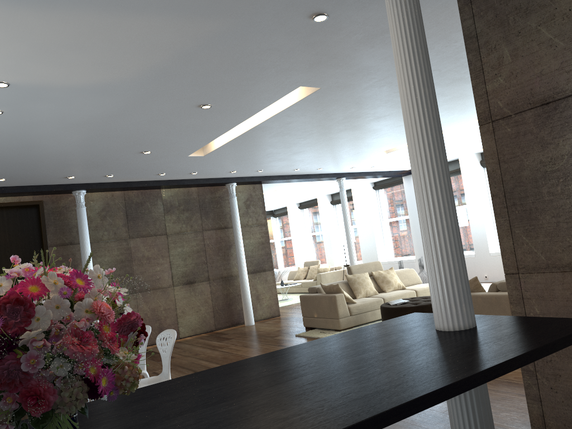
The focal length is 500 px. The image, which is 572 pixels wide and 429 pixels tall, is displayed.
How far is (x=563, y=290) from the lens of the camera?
2.97 meters

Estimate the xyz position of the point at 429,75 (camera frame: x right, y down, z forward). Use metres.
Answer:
(0.65, -0.63, 2.25)

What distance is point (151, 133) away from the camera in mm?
5936

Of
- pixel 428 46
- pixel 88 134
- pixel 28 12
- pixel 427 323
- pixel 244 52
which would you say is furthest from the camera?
pixel 88 134

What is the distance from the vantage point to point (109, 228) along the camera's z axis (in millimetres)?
8984

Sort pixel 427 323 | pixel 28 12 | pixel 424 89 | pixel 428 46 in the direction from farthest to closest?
pixel 428 46 → pixel 28 12 → pixel 427 323 → pixel 424 89

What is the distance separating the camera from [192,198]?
9.94 meters

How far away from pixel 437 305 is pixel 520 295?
1325 mm

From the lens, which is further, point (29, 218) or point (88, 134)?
point (29, 218)

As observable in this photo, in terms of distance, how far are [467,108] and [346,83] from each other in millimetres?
2665

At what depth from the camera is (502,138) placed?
3.22 m

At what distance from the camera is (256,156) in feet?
27.1

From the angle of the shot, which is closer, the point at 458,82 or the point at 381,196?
the point at 458,82

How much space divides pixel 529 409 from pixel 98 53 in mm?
3851

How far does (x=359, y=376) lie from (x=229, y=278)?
865cm

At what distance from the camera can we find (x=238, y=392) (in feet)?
5.43

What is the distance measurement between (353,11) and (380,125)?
12.7 feet

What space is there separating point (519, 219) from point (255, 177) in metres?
7.50

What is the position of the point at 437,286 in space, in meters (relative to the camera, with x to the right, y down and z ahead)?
(0.67, 0.32, 2.18)

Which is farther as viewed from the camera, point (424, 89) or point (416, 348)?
point (424, 89)

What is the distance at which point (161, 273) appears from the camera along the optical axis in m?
9.38

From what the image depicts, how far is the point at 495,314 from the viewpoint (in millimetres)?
5408

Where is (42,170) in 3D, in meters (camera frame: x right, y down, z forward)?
(-3.45, -0.63, 7.04)
